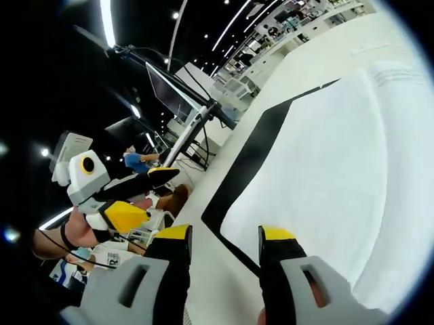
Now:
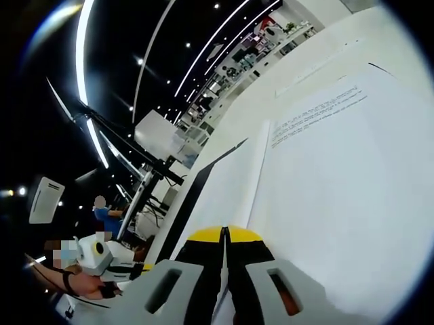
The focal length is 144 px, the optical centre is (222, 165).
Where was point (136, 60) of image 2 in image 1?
[171, 13]
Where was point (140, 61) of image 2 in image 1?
[175, 14]
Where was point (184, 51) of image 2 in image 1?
[222, 7]
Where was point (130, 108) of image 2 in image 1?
[165, 59]
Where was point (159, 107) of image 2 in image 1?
[195, 60]
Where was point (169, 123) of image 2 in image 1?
[206, 75]
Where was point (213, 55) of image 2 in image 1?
[254, 13]
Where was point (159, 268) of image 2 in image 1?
on the gripper
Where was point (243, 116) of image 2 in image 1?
[307, 65]
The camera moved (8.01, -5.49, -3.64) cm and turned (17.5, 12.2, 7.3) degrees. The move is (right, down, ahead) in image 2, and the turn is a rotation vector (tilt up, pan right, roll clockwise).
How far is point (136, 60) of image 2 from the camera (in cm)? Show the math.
Match in image 1: (171, 13)
Lens distortion: too large to triangulate
Estimated depth ≈ 196.1 cm
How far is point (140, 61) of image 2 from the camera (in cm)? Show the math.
Match in image 1: (175, 14)
Lens distortion: too large to triangulate
Estimated depth ≈ 196.2 cm
